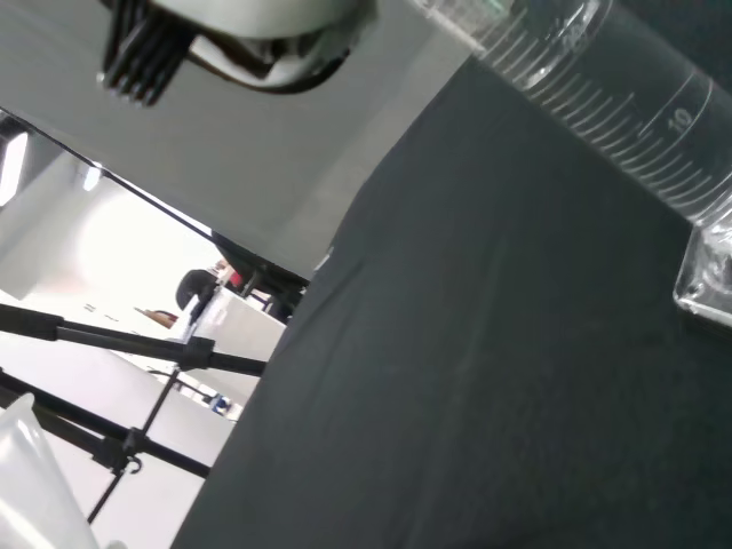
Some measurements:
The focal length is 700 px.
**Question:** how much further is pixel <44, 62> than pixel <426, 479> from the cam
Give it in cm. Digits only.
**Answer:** 170.2

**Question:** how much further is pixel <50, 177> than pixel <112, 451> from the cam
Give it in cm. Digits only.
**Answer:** 638.8

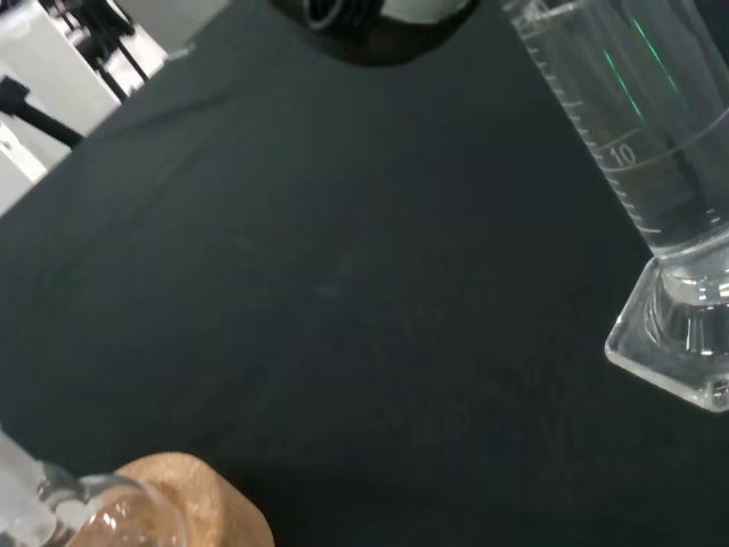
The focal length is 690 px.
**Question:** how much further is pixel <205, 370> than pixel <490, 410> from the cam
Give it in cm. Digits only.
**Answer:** 9.3

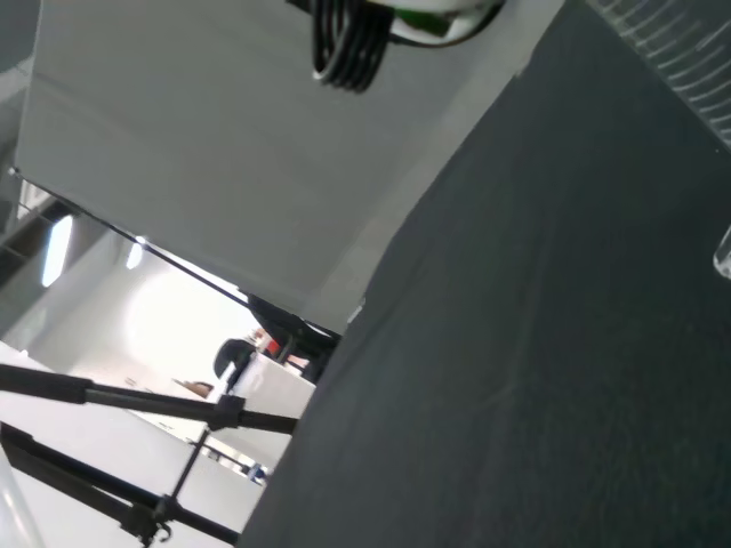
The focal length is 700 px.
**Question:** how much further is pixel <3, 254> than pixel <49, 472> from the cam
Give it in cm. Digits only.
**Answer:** 536.9

